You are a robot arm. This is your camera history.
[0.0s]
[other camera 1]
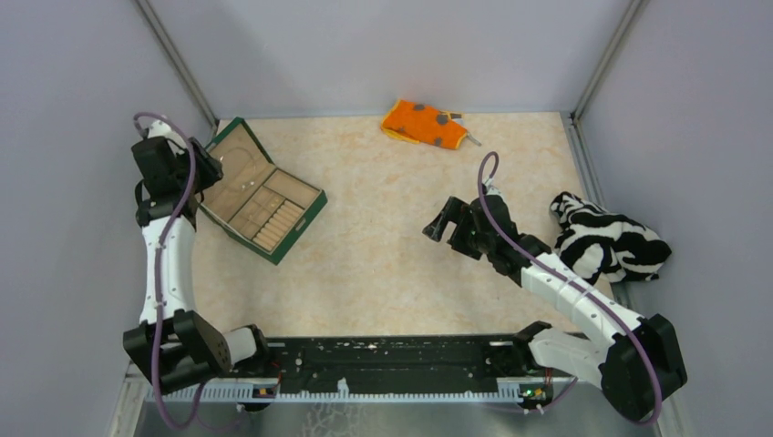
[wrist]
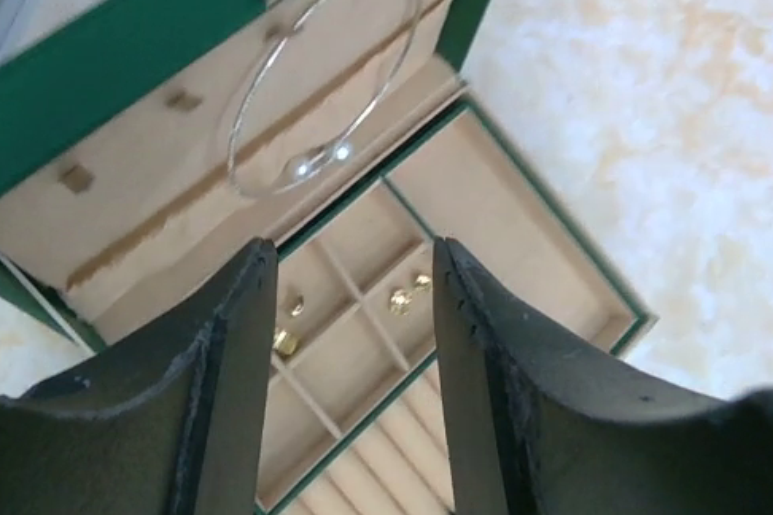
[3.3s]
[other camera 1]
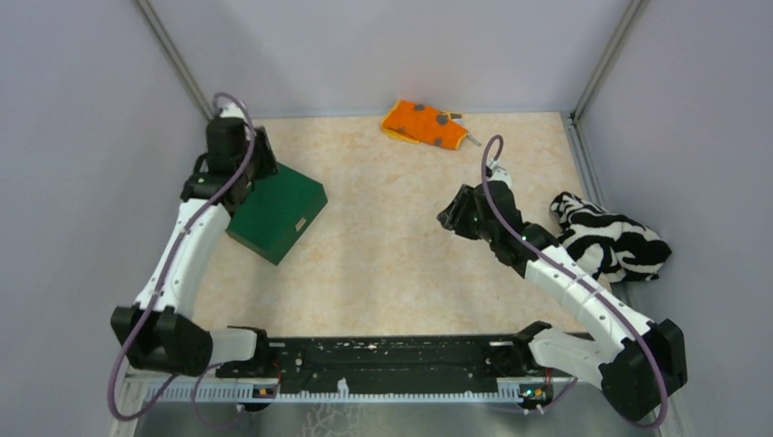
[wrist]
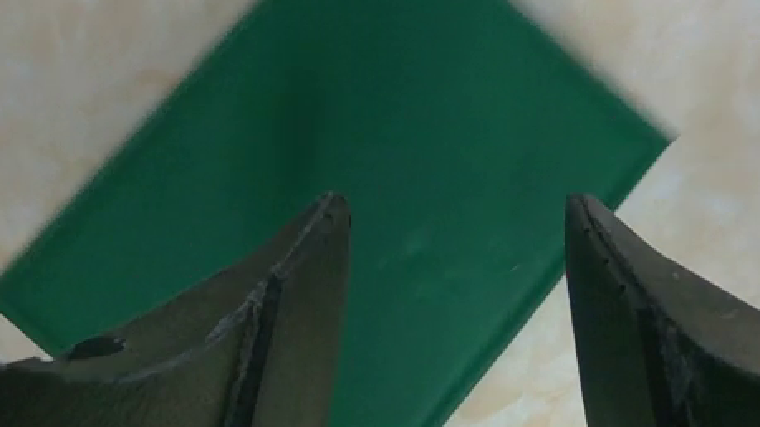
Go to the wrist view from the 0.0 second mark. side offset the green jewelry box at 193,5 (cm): 4.1 to the left
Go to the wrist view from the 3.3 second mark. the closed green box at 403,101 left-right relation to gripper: left
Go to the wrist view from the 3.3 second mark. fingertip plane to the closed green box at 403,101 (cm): 11.6
